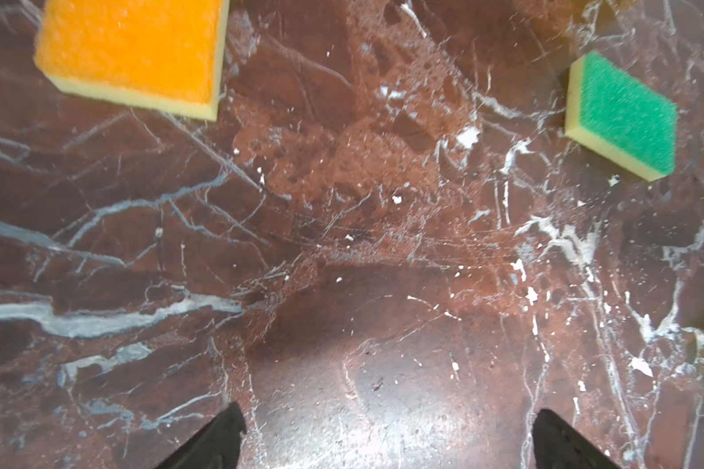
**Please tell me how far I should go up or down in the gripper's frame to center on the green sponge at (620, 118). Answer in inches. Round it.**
3 in up.

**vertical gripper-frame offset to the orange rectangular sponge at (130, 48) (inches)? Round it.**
4 in up.

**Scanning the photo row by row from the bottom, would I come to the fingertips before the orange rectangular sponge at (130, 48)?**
Yes.

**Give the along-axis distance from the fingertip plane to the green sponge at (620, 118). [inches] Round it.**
9 in.

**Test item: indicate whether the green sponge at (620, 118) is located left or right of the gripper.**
Right.

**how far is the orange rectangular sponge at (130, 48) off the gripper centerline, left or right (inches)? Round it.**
5 in left.

